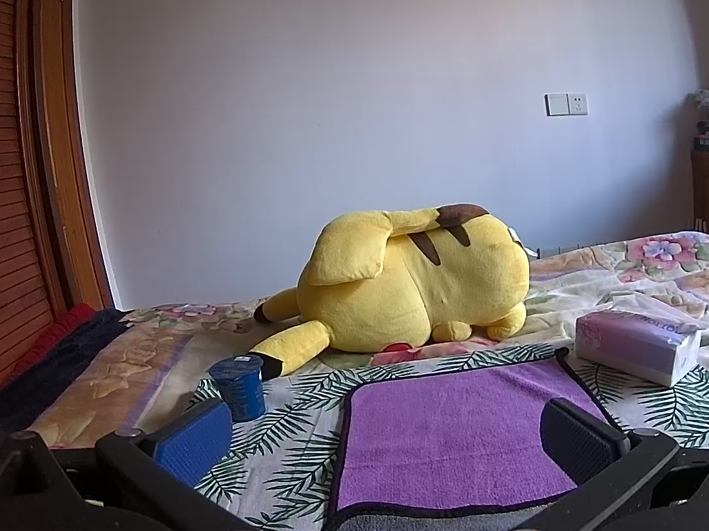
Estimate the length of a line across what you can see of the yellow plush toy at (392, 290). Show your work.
True span ≈ 21.1 cm
Edges: (380, 211), (400, 343)
Apparent span = sqrt((400 - 380)^2 + (343 - 211)^2) = 134 px
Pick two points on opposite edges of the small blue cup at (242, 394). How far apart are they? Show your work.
True span ≈ 8.1 cm
Edges: (233, 356), (249, 421)
Apparent span = sqrt((249 - 233)^2 + (421 - 356)^2) = 67 px
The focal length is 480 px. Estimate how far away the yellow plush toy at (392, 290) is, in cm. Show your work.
Depth = focal length * true span / apparent span = 480 * 21.1 / 134 = 75.6 cm
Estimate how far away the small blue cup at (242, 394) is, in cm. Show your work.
Depth = focal length * true span / apparent span = 480 * 8.1 / 67 = 58.0 cm
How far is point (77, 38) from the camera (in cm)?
148.3
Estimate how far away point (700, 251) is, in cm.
94.0
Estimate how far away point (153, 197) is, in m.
1.700
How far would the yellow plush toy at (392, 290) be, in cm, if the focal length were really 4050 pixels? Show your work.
Depth = focal length * true span / apparent span = 4050 * 21.1 / 134 = 637.7 cm
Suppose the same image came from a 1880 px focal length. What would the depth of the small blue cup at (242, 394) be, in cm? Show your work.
Depth = focal length * true span / apparent span = 1880 * 8.1 / 67 = 227.3 cm
